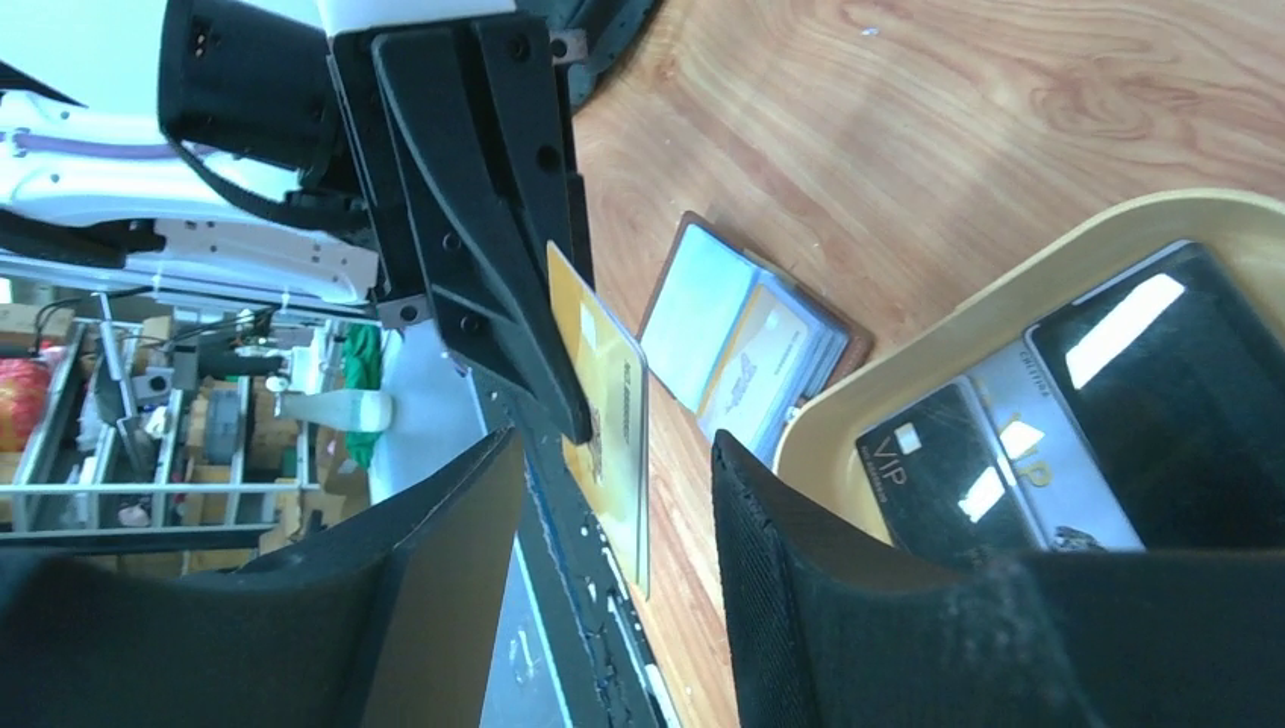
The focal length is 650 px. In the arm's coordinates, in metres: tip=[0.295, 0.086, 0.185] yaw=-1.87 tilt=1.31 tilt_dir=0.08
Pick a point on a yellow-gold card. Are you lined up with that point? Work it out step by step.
Yellow-gold card: pixel (603, 461)
Going straight down, the gripper lands at: (975, 476)
Gap right in the picture ≈ -0.021 m
Gap up in the picture ≈ -0.001 m
Picture right, in the arm's axes = (cos(yaw), sin(yaw)) = (cos(-1.87), sin(-1.87)) = (-0.295, -0.956)
Picture up, in the arm's axes = (-sin(yaw), cos(yaw)) = (0.956, -0.295)
Move = gap right · picture right + gap up · picture up = -0.021 · (-0.295, -0.956) + (-0.001) · (0.956, -0.295) = (0.005, 0.020) m
Target = tip + move = (0.295, 0.086) + (0.005, 0.020) = (0.300, 0.106) m
Length of the move = √(0.005² + 0.020²) = 0.021 m
Lined up (within 0.02 m)? 0.021 ≥ 0.02, so no
